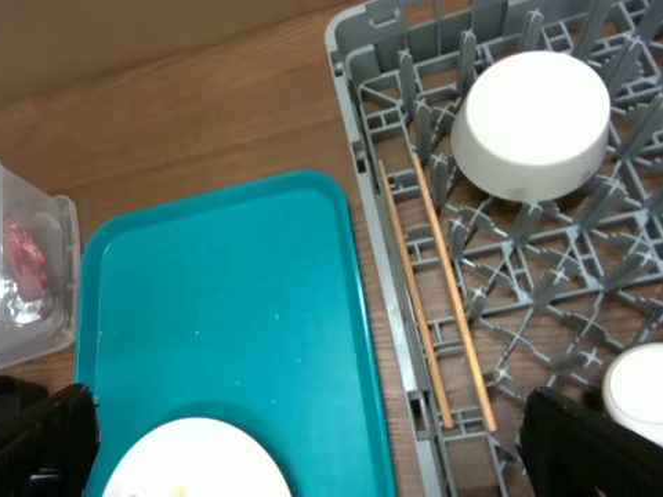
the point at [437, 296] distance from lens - 39.7 cm.
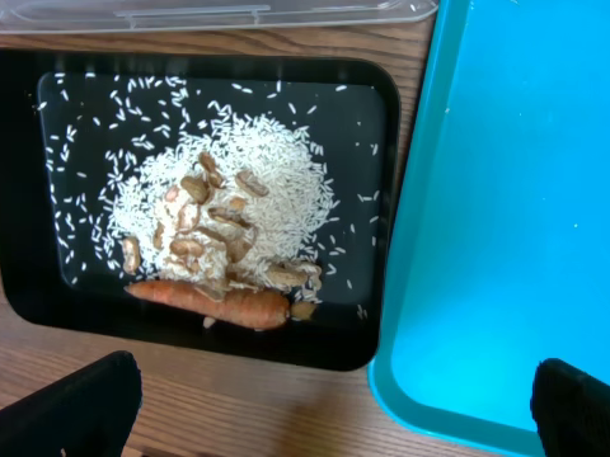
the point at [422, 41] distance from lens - 23.8 cm.
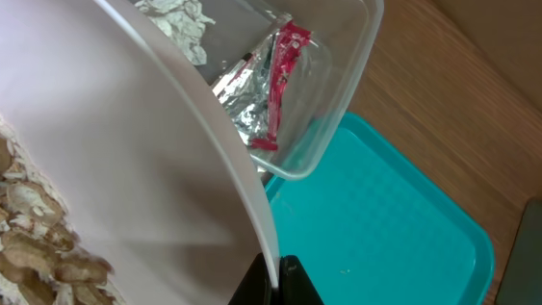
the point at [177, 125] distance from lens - 9.1 cm.
